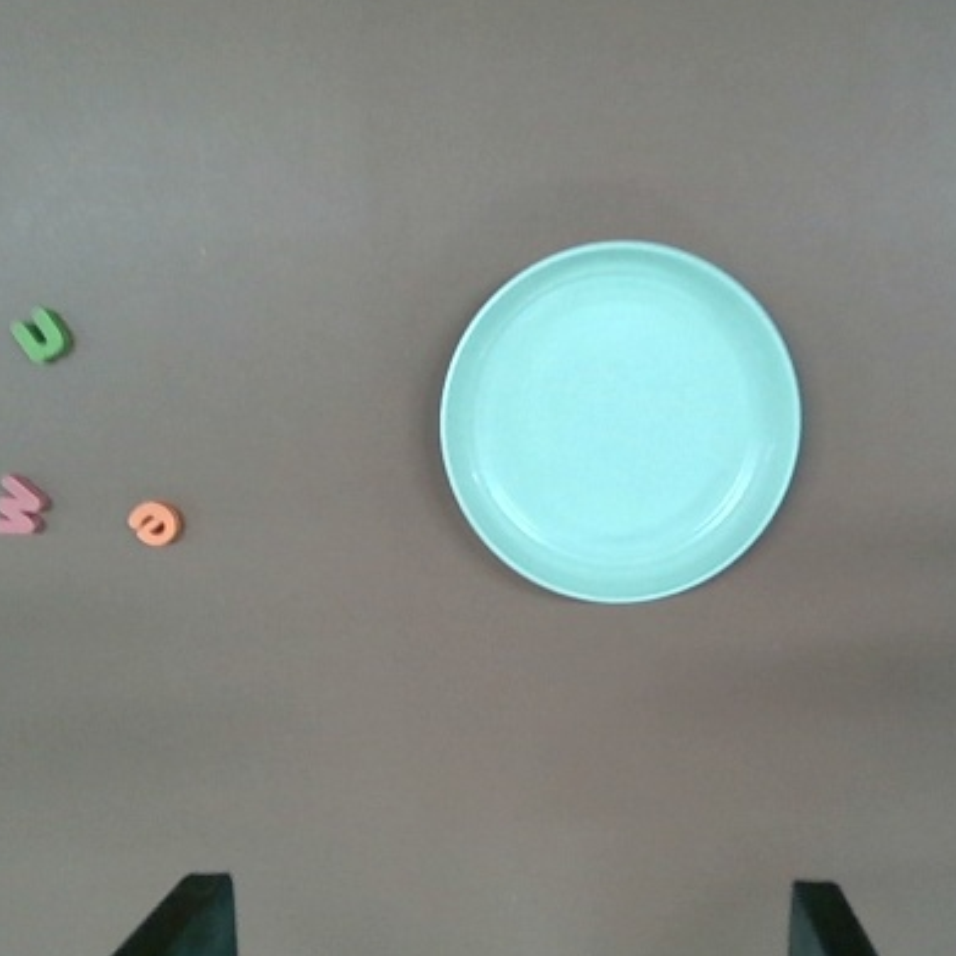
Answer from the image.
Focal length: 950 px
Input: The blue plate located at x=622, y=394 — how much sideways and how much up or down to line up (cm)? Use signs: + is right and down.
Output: (+3.6, -10.8)
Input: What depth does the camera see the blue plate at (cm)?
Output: 53.3
